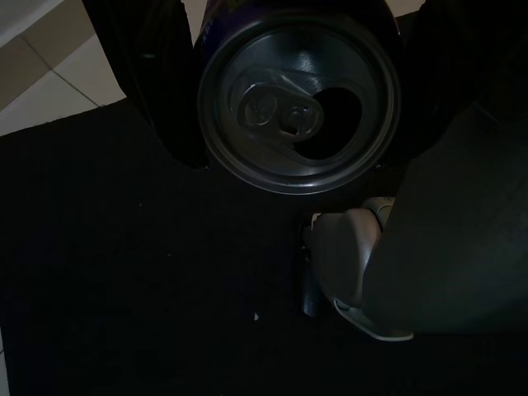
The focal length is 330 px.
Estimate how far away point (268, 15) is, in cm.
7.1
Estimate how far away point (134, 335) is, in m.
0.53
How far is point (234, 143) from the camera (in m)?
0.09
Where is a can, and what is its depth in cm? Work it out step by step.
Pixel: (299, 95)
Opposite edges: (198, 97), (400, 97)
Size in pixels = 400 − 198 = 202 px
Physical size ≈ 4.8 cm
Distance from the camera = focal length × physical size ÷ size in pixels = 330 × 4.8 ÷ 202 = 7.8 cm
